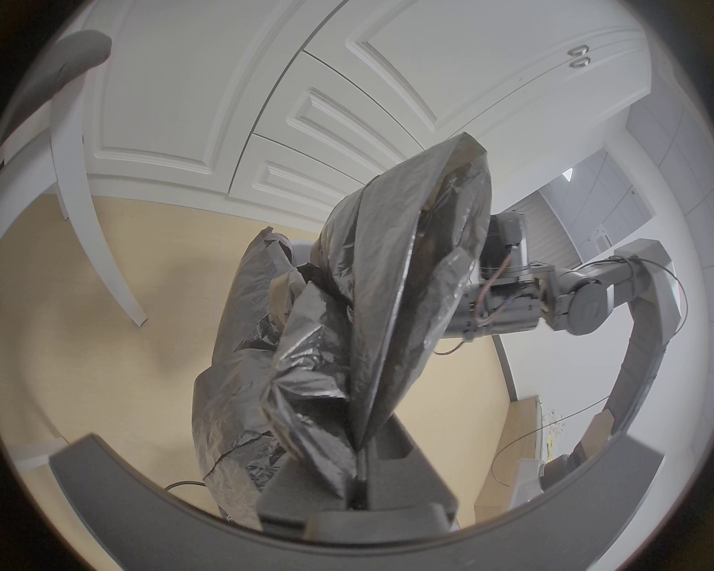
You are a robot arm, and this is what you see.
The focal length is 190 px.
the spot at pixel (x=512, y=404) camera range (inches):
60.3
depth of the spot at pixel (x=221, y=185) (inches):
14.8
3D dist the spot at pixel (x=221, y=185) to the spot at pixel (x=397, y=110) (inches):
17.3
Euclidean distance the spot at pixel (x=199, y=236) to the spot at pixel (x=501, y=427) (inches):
93.4
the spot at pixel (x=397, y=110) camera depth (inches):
12.6
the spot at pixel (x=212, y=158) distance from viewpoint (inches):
12.0
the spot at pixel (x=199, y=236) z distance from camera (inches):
15.6
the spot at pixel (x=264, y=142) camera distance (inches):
12.6
